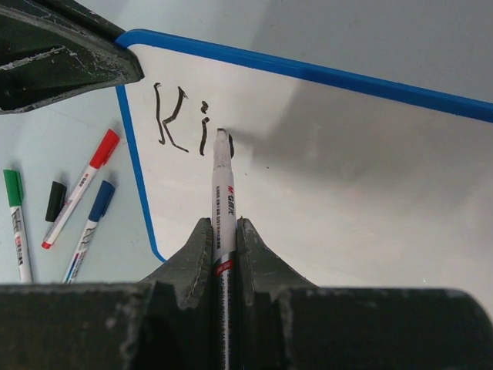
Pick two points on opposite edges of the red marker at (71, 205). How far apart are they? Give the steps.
True size ≈ 14.2 cm
Edge pixels: (46, 248), (115, 132)
Apparent size = sqrt((115 - 46)^2 + (248 - 132)^2) = 135 px
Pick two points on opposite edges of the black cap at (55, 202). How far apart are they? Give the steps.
True size ≈ 4.1 cm
Edge pixels: (52, 221), (60, 183)
Apparent size = sqrt((60 - 52)^2 + (221 - 183)^2) = 39 px
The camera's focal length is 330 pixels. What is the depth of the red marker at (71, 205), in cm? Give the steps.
Depth = focal length * true size / apparent size = 330 * 14.2 / 135 = 34.7 cm
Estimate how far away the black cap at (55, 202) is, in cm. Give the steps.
Depth = focal length * true size / apparent size = 330 * 4.1 / 39 = 34.7 cm
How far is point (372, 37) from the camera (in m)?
0.308
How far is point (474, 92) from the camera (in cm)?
28.7
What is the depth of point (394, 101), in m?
0.134
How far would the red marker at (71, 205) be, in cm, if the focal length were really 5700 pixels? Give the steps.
Depth = focal length * true size / apparent size = 5700 * 14.2 / 135 = 599.6 cm
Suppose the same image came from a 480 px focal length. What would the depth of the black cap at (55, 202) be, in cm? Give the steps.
Depth = focal length * true size / apparent size = 480 * 4.1 / 39 = 50.5 cm
